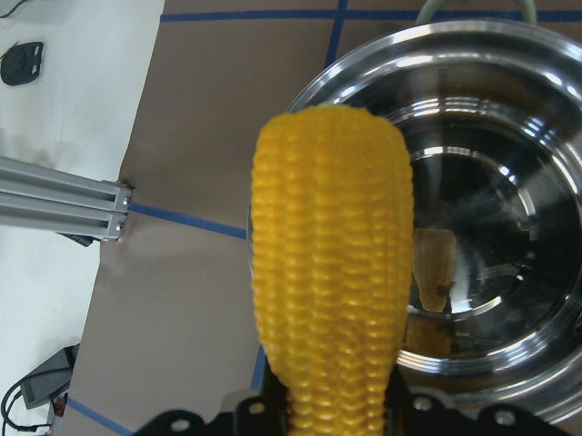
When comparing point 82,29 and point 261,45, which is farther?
point 82,29

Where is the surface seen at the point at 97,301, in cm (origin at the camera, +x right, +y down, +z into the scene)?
(-23.7, 10.1, 50.5)

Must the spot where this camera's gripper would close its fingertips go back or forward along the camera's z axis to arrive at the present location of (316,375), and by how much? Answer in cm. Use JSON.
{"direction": "back", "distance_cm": 3.5}

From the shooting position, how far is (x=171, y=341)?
45.7 cm

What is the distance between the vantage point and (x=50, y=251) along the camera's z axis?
0.659m

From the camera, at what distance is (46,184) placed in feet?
1.364

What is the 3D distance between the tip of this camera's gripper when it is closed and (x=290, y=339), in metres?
0.041

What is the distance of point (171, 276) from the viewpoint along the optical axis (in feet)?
1.533

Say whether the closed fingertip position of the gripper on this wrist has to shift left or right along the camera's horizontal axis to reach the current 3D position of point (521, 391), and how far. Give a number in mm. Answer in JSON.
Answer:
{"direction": "right", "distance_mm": 115}

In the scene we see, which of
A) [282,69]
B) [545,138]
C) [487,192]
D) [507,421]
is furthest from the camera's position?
[282,69]

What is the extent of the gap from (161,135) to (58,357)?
0.361m

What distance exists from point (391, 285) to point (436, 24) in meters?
0.197

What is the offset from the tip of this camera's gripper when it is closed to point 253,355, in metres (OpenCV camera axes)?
(-0.053, 0.079, 0.258)

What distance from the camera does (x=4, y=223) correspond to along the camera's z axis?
1.249 feet

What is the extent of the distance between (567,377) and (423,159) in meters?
0.180

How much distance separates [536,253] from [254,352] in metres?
0.267

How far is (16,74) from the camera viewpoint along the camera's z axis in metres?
0.762

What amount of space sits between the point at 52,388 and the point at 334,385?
0.609m

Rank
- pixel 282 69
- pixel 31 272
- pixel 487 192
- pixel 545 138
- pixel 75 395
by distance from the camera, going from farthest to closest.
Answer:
pixel 31 272 > pixel 75 395 > pixel 282 69 > pixel 487 192 > pixel 545 138

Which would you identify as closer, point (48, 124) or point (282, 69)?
point (282, 69)

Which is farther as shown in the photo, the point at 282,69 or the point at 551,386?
the point at 282,69

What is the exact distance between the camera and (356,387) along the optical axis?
127 mm

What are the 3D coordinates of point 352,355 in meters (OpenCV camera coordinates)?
(0.017, 0.041, 0.126)

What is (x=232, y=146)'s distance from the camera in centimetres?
45.8

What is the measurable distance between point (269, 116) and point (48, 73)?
499mm

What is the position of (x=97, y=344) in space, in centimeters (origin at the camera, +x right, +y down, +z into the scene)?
(-23.3, 15.1, 49.6)

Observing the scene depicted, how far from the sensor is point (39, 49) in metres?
0.742
